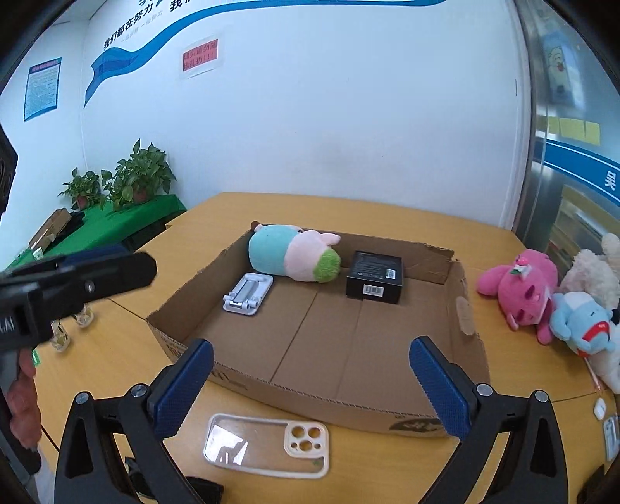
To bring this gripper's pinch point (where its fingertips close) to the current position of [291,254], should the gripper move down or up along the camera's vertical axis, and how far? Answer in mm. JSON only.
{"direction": "up", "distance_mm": 64}

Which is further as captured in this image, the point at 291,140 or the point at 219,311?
the point at 291,140

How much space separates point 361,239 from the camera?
18.76 inches

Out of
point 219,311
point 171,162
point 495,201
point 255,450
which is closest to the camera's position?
point 255,450

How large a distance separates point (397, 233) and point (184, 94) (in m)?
1.176

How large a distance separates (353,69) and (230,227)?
725 mm

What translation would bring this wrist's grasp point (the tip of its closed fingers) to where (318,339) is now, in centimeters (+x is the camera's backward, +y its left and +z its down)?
(-22.7, -1.2, 7.1)

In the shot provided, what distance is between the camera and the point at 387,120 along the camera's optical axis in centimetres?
70.9

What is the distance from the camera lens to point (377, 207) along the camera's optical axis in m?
0.849

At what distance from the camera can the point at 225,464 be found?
0.194 m

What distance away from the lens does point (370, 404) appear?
26.0 cm

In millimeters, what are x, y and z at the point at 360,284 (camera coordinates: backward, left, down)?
(-409, -88, 27)

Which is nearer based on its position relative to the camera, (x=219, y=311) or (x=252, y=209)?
(x=219, y=311)

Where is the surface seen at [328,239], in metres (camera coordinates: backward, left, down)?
(-0.442, -0.034, -0.056)

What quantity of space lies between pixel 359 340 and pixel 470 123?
2.810ft

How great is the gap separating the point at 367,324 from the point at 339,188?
68.4cm

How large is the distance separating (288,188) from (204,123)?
1.784 feet

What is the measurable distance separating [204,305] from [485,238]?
33.82 inches

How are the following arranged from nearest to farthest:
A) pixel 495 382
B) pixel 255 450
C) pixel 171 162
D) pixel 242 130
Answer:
pixel 255 450, pixel 495 382, pixel 242 130, pixel 171 162

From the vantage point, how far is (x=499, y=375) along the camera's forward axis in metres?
0.266

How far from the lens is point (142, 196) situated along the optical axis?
103.1 cm

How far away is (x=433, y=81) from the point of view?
1.850ft

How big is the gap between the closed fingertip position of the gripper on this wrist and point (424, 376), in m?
0.065

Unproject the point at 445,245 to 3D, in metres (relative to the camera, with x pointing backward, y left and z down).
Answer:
(-0.608, -0.391, -0.067)

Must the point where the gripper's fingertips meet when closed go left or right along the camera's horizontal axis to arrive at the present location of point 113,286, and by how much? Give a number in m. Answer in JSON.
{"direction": "left", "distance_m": 0.086}

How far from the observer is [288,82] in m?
0.715
